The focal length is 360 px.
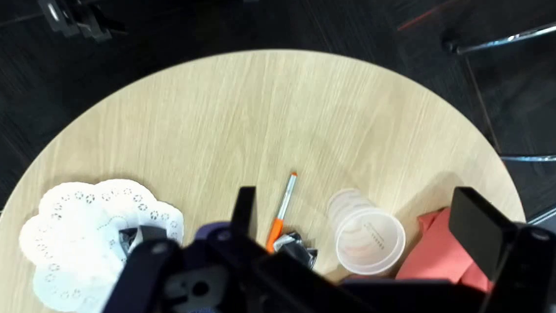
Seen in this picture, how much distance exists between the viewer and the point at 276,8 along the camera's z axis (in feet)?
4.021

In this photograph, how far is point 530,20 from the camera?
4.448 ft

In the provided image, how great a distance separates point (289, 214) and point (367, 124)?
0.600ft

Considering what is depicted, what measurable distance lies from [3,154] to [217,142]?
1.113m

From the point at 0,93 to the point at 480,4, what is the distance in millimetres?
1675

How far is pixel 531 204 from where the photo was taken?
1565 millimetres

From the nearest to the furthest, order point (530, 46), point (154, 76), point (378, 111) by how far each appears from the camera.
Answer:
1. point (154, 76)
2. point (378, 111)
3. point (530, 46)

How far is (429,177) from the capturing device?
22.75 inches

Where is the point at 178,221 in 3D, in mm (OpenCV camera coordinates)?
(-146, 96, 535)

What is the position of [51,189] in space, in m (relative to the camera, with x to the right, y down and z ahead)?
(-0.307, 0.045, 0.496)

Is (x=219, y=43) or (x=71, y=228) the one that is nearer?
(x=71, y=228)

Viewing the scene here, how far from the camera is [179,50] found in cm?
121.9

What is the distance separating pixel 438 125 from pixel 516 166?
3.991 ft

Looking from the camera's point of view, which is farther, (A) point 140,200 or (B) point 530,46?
(B) point 530,46

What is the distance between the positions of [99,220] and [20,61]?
3.071 feet

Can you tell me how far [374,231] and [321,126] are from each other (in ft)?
0.564

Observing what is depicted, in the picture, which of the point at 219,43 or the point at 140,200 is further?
the point at 219,43

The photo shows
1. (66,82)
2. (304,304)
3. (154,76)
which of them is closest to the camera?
(304,304)

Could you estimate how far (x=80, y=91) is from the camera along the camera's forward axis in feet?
3.972

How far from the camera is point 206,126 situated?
0.500 metres

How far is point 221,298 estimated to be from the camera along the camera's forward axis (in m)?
0.114

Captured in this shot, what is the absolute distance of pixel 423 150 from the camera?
563 millimetres

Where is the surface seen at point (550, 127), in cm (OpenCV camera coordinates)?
(113.3, -12.2, 147.5)
